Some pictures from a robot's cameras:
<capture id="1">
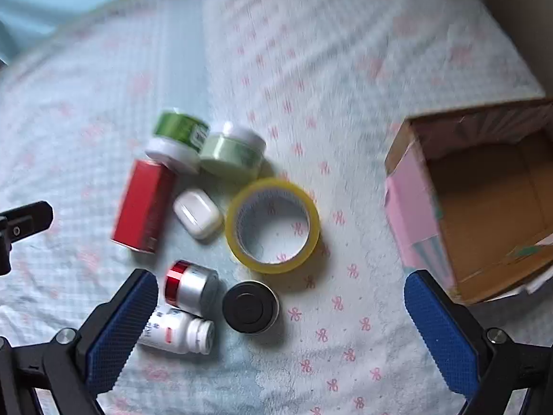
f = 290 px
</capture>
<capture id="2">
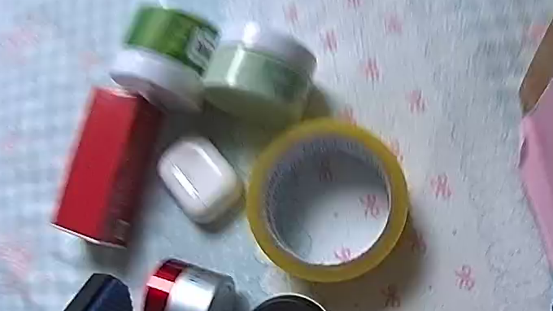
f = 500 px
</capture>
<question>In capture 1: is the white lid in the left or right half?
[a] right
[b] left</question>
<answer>b</answer>
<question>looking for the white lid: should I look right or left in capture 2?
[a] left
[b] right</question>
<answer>a</answer>
